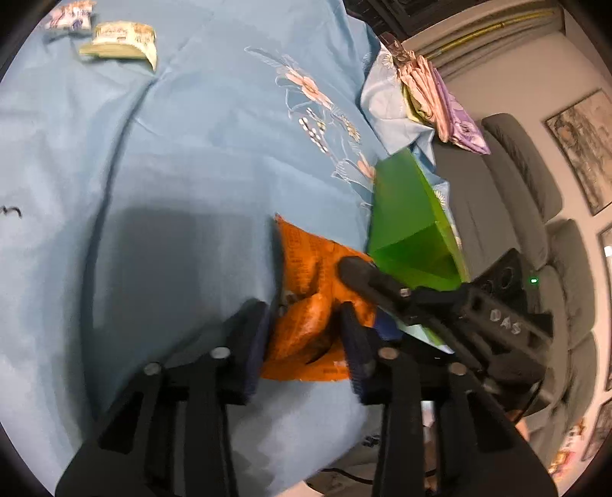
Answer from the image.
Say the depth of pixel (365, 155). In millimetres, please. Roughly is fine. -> 375
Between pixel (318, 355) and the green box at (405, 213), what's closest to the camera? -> pixel (318, 355)
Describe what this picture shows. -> A black gripper reaches toward an orange packet on a blue embroidered cloth, with a green box, folded fabrics and grey seating nearby.
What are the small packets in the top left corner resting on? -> The small packets are resting on a light blue cloth.
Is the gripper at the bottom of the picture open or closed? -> The gripper is open, with a gap between its two black fingers.
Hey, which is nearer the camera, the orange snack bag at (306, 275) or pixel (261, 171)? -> orange snack bag at (306, 275)
